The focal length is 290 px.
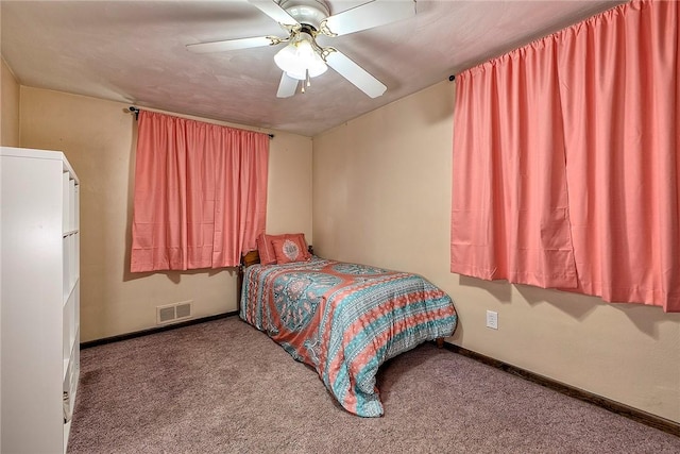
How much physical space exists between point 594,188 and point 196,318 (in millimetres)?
3658

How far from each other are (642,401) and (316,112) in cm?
330

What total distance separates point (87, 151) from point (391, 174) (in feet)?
9.39

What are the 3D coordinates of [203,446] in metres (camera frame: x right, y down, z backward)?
(-0.69, 1.11, -1.48)

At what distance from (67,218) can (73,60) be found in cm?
136

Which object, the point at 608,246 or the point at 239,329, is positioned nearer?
the point at 608,246

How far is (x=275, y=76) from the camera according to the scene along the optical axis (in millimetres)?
2328

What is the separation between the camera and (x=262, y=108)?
9.88 ft

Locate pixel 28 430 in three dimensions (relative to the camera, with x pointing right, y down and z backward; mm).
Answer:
(-1293, 841, -1202)

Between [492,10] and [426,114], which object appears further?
[426,114]

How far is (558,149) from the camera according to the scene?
1.80 metres

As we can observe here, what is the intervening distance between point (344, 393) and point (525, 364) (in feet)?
4.35

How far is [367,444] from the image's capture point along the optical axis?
147 cm

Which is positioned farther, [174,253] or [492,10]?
[174,253]

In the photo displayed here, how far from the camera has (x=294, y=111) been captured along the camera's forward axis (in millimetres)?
3086

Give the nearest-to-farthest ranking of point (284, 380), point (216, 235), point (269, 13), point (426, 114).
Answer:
point (269, 13) < point (284, 380) < point (426, 114) < point (216, 235)

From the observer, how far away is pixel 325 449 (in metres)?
1.44

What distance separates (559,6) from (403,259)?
206 cm

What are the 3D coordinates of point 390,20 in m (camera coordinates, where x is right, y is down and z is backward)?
(0.23, -0.95, -1.33)

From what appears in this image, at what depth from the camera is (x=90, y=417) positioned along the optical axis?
169 centimetres

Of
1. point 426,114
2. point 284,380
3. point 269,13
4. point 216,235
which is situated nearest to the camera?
point 269,13

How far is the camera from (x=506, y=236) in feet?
6.77

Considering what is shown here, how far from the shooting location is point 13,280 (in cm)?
118
